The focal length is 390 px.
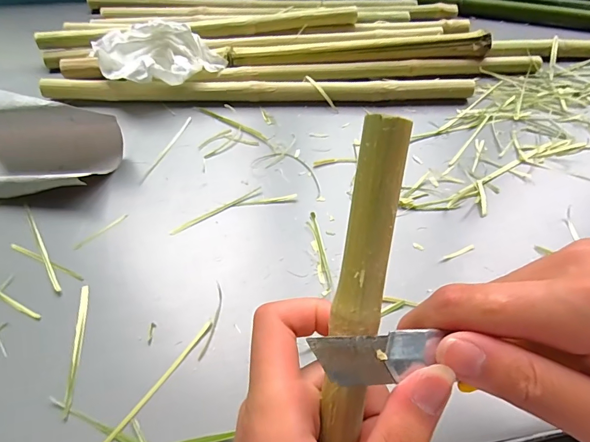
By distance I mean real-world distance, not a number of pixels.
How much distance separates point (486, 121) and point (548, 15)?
0.903 feet

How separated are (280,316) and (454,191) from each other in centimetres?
23.3

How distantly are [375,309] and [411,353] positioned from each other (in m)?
0.02

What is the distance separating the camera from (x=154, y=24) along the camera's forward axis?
15.93 inches

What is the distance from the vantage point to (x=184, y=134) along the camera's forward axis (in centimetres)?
39.2

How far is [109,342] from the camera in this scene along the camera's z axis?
25.2cm

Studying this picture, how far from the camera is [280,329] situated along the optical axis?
0.537 ft

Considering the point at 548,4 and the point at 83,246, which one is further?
the point at 548,4

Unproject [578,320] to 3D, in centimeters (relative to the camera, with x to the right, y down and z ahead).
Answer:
(9.3, 3.2, 12.9)

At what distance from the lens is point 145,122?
1.341ft

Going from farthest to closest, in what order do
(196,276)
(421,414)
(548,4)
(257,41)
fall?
(548,4), (257,41), (196,276), (421,414)

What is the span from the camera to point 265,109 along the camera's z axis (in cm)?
42.0

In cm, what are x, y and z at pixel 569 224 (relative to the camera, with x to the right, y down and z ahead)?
(22.1, 0.3, 31.8)

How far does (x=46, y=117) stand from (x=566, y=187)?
455mm

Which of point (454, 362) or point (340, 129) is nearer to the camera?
point (454, 362)

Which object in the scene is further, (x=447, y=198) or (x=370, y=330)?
(x=447, y=198)

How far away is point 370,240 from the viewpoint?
0.15 m

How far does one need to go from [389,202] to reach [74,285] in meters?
0.24

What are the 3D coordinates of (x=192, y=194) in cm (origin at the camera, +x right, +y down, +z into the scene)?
(-8.9, -2.3, 34.0)

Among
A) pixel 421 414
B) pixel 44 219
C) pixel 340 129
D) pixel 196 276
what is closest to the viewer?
pixel 421 414

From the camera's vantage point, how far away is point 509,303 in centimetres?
14.1

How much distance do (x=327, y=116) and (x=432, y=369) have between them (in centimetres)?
31.7

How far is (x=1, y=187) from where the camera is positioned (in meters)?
0.33
